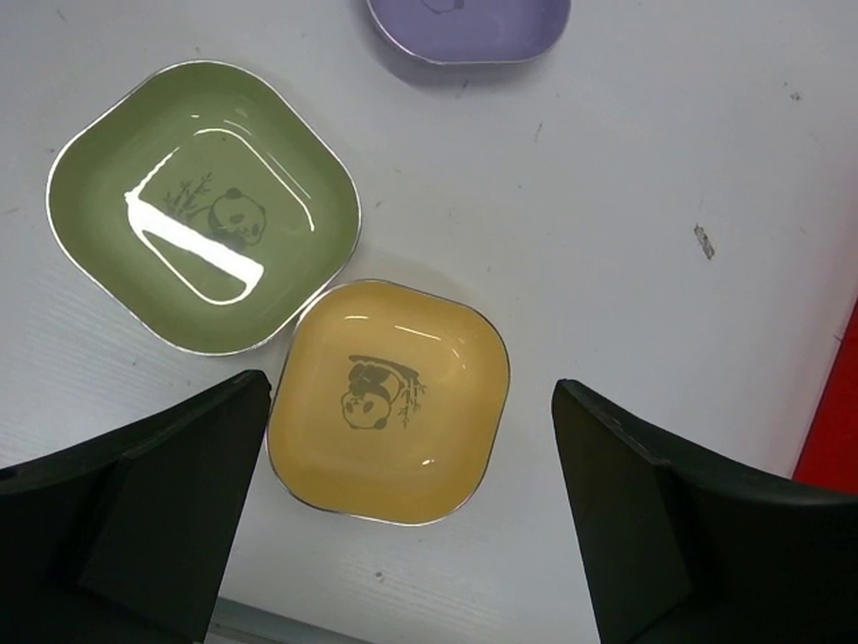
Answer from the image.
Query: Which way, left or right, should the lavender plate near (x=443, y=32) be dragged across the image to reach the green plate near (x=201, y=201)?
Result: left
Query: i'm wondering: would 10in forward take the fingertips past the green plate near (x=201, y=201)?
Result: yes
Query: To reach the green plate near (x=201, y=201) in this image, which way should the lavender plate near (x=443, y=32) go vertically?
Result: down
